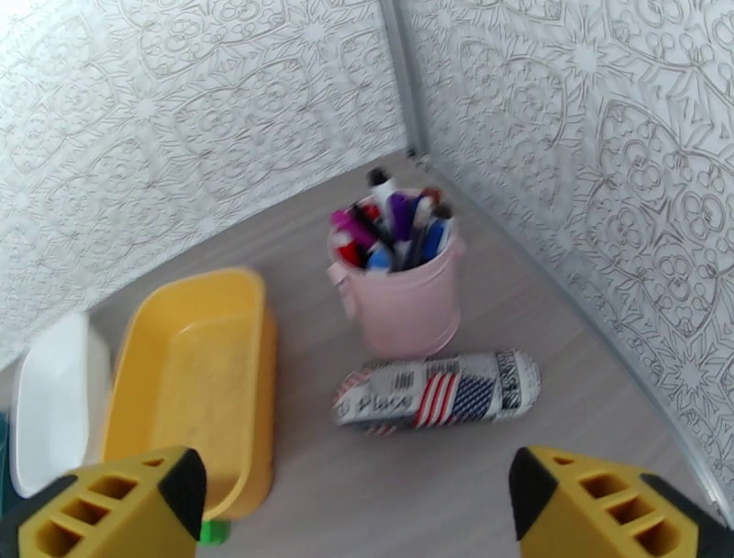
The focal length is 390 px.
Distance of the yellow tub at (194, 382) from the lens (cm)? A rough figure will do.
Answer: 36
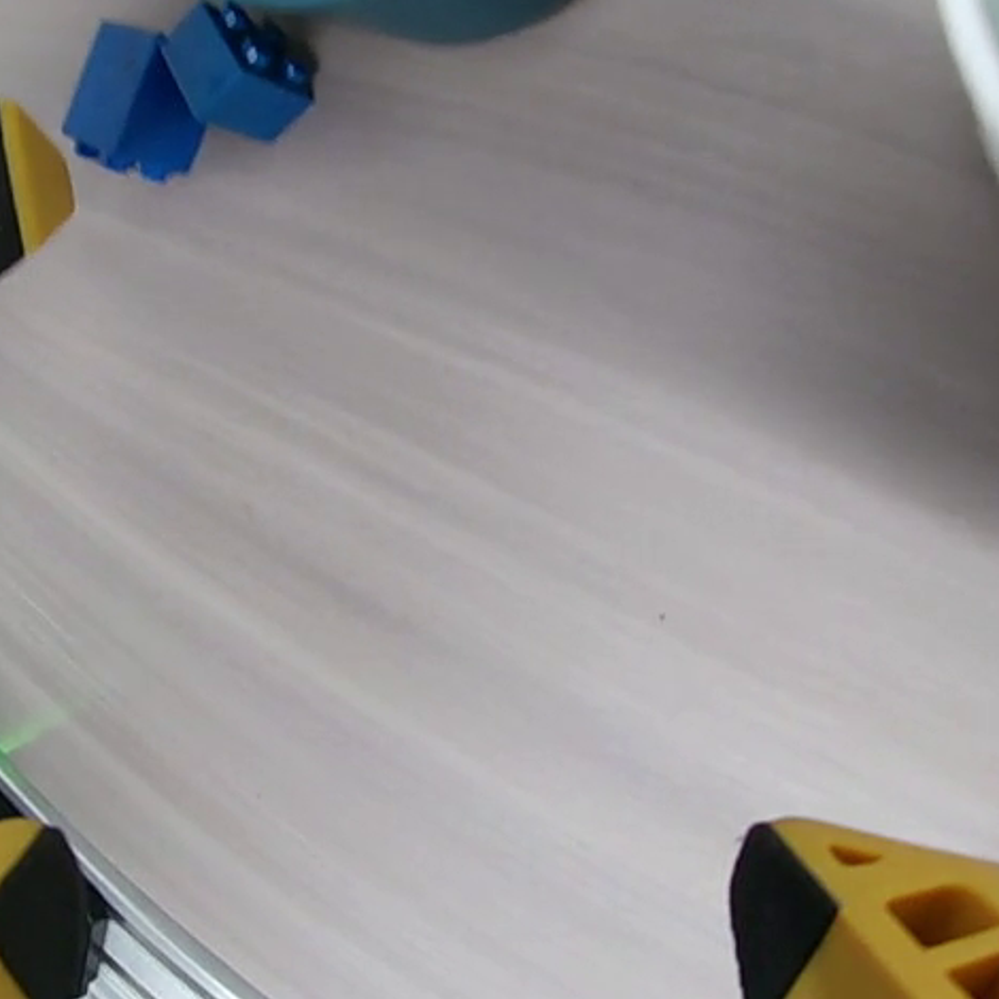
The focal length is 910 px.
Distance of the small blue studded plastic brick at (241, 73) from the lens (cm)? A rough figure will do.
Answer: 21
